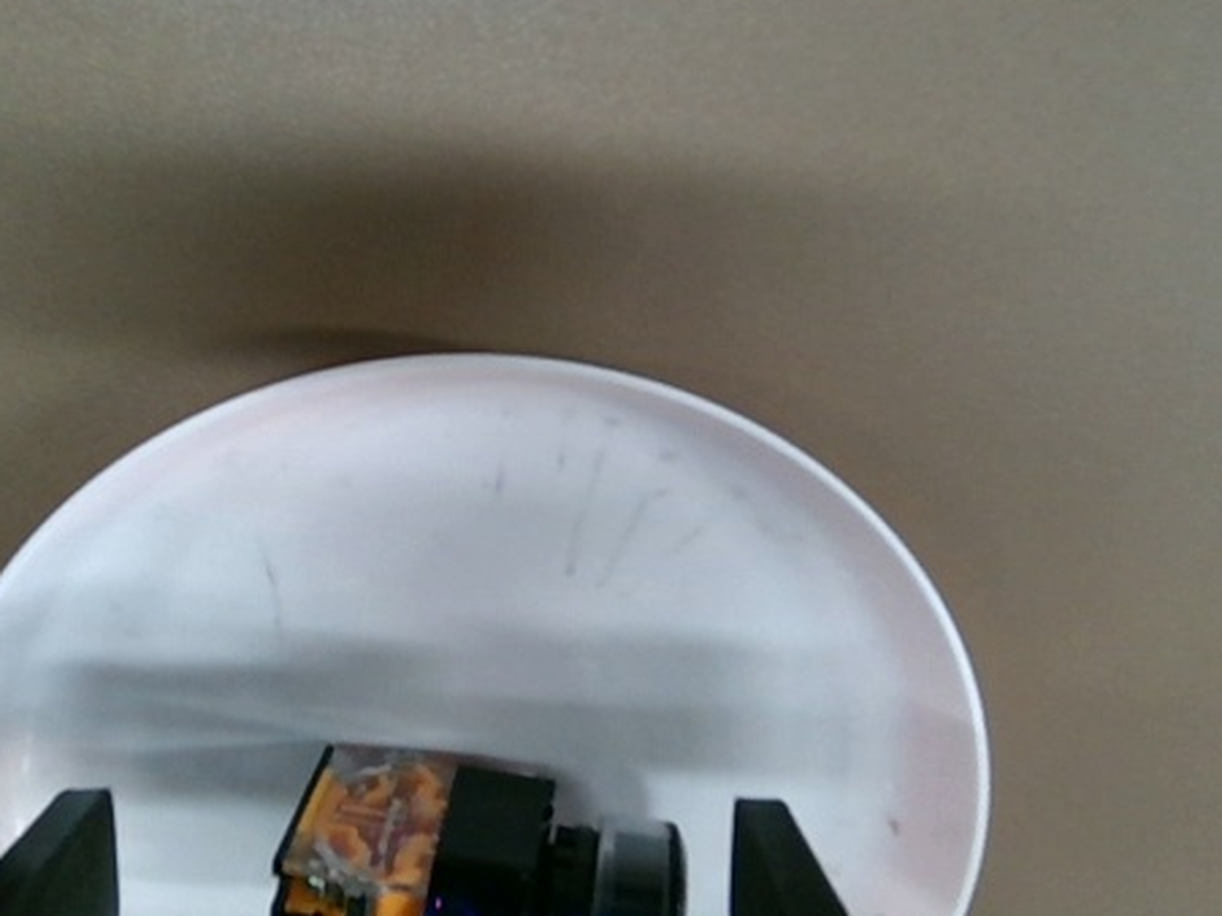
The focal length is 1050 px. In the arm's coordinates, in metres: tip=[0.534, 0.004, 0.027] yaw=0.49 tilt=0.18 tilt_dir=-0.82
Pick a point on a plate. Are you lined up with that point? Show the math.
Plate: at (545, 565)
Going straight down, the gripper lands at: (434, 716)
Gap right in the image ≈ 0.020 m
Gap up in the image ≈ 0.030 m
Image right, in the arm's axes = (cos(yaw), sin(yaw)) = (cos(0.49), sin(0.49)) = (0.882, 0.471)
Image up, in the arm's axes = (-sin(yaw), cos(yaw)) = (-0.471, 0.882)
Move = gap right * image right + gap up * image up = 0.020 * (0.882, 0.471) + 0.030 * (-0.471, 0.882) = (0.004, 0.036) m
New position = tip + move = (0.534, 0.004) + (0.004, 0.036) = (0.538, 0.040) m
Distance to move = sqrt(0.004^2 + 0.036^2) = 0.036 m
Lined up (within 0.02 m)? 0.036 >= 0.02, so no
